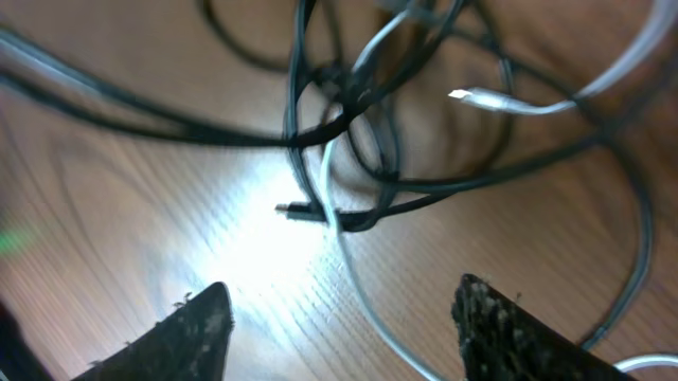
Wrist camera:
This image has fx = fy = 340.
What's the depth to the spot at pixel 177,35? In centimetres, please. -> 20.6
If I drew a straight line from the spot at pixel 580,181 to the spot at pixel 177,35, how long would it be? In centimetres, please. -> 23.3
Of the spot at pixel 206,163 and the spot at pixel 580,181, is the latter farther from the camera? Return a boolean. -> False
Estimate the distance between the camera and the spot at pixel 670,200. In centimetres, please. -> 15.0
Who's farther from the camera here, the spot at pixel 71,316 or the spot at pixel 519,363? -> spot at pixel 71,316
